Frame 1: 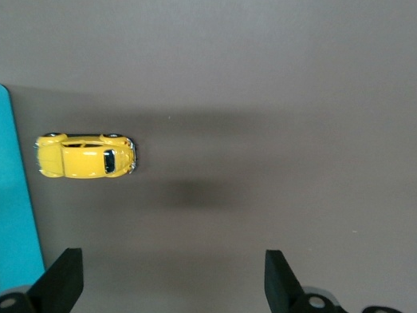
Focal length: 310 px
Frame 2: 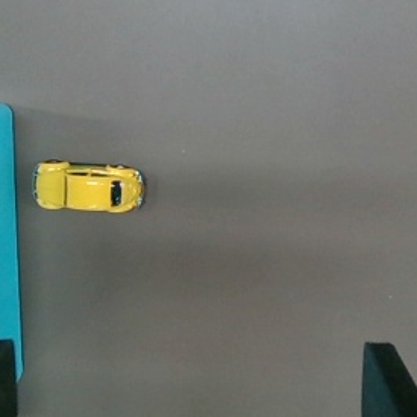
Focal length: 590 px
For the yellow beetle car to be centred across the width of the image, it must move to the right.
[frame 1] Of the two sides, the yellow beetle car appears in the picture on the left.
